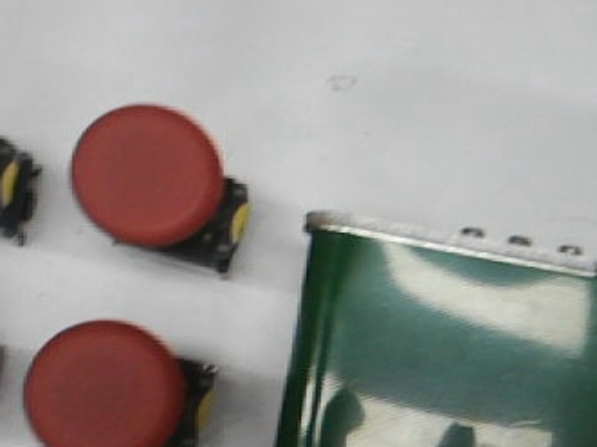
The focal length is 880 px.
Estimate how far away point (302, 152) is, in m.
0.306
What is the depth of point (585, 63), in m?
0.322
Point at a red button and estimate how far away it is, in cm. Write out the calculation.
Pixel: (148, 181)
Edge pixels: (94, 121), (201, 228)
Size in pixels = sqrt((201 - 94)**2 + (228 - 121)**2) = 151 px
True size ~ 3.8 cm
Depth = focal length * true size / size in pixels = 880 * 3.8 / 151 = 22.1 cm
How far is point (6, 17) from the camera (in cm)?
30.1
